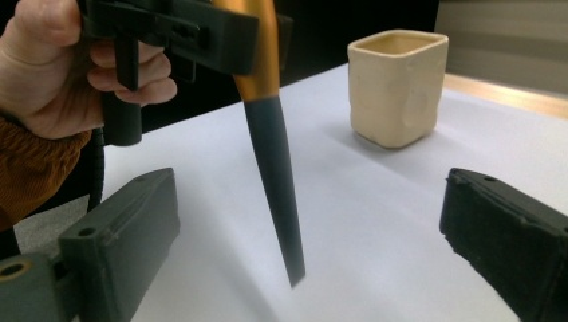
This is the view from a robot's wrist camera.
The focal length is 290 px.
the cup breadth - 10 centimetres
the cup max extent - 14 centimetres
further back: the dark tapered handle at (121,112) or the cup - The cup
